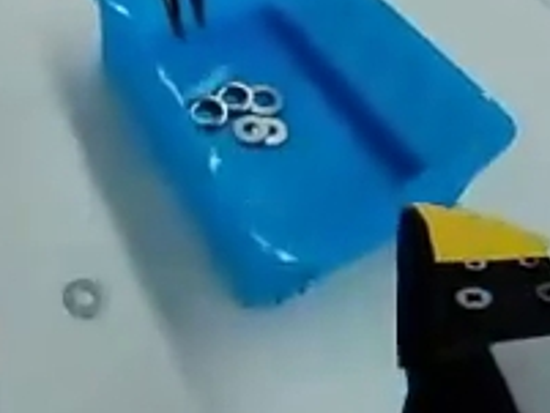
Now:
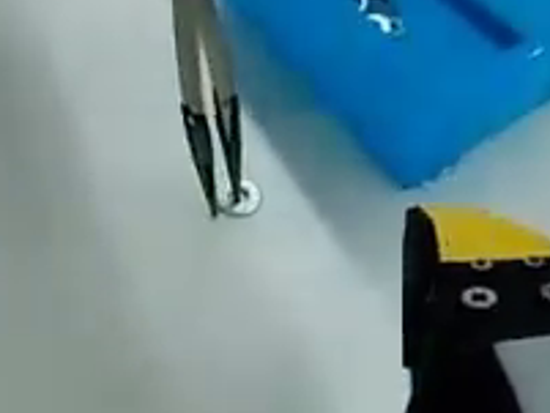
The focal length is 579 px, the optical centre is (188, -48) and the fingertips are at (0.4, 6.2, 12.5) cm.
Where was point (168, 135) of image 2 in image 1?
[36, 219]
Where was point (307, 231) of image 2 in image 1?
[150, 341]
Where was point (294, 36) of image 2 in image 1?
[172, 130]
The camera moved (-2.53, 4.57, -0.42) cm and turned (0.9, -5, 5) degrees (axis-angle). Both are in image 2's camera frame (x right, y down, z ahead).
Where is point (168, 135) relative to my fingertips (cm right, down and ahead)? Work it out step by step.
Same point in image 1: (36, 219)
Lens distortion: too large to triangulate
Depth ≈ 20.7 cm
Right of the camera ≈ -0.7 cm
Down from the camera ≈ 6.8 cm
From the fingertips = (right, down, depth) - fingertips = (-0.7, 6.8, 20.7) - (0.4, 6.2, 12.5) = (-1.1, 0.6, 8.2) cm
If I closed now, would that point be between the fingertips? no
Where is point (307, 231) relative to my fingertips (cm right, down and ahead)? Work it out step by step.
Same point in image 1: (150, 341)
Lens distortion: too large to triangulate
Depth ≈ 16.9 cm
Right of the camera ≈ 3.9 cm
Down from the camera ≈ 9.0 cm
From the fingertips = (right, down, depth) - fingertips = (3.9, 9.0, 16.9) - (0.4, 6.2, 12.5) = (3.5, 2.8, 4.4) cm
If I closed now, would that point be between the fingertips? no
